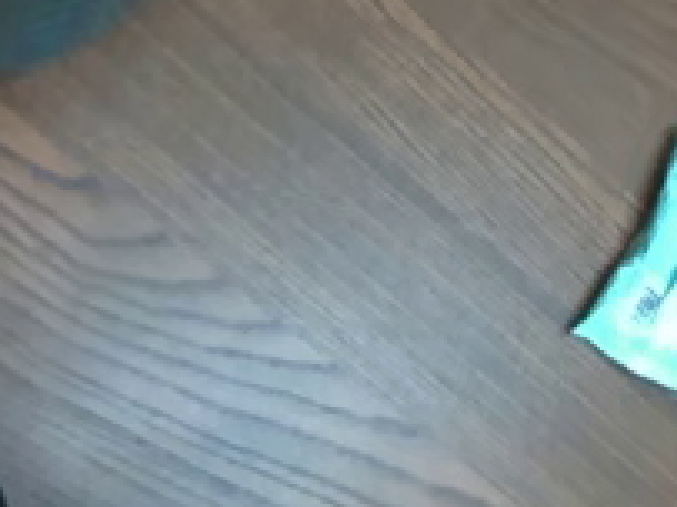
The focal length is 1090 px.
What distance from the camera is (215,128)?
498 mm

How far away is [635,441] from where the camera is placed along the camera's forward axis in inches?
20.86

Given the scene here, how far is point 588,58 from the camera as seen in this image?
0.55 m

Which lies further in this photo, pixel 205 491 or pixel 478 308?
pixel 478 308

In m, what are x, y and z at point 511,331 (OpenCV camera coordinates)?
(0.084, 0.038, 0.521)

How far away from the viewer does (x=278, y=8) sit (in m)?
0.51

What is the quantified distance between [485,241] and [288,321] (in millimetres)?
101

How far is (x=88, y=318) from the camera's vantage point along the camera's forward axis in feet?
1.57

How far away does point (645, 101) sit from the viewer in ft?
1.82

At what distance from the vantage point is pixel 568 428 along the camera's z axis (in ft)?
1.71

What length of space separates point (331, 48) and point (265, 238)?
3.75 inches

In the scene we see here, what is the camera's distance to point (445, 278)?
516mm

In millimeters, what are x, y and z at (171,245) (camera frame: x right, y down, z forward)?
(-68, -4, 489)

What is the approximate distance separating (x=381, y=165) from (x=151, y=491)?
171 mm

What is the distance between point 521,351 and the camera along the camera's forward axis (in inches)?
20.51

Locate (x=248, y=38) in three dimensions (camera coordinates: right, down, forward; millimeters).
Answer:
(-39, -98, 506)

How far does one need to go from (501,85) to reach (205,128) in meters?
0.15

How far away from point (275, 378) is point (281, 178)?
0.09 m

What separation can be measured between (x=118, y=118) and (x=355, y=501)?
195 millimetres
